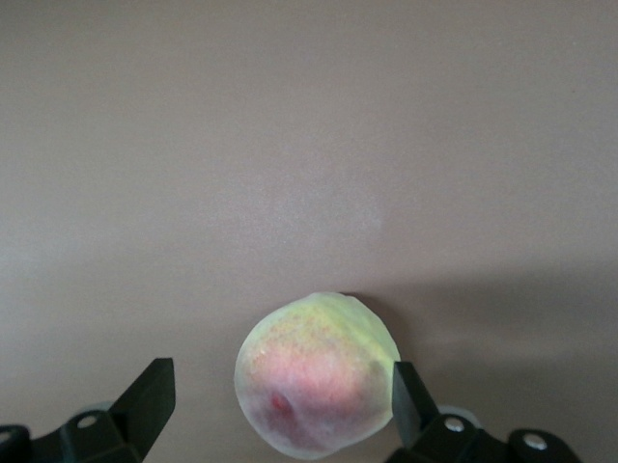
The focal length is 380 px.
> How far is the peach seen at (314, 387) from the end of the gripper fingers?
1.5 cm
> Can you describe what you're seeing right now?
I see a peach with green, yellow and pink skin on a plain greyish-beige surface, between the two black fingers of a gripper.
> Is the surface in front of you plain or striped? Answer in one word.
Plain
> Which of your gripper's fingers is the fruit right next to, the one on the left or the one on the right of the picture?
The one on the right
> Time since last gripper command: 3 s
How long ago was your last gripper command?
3 seconds ago
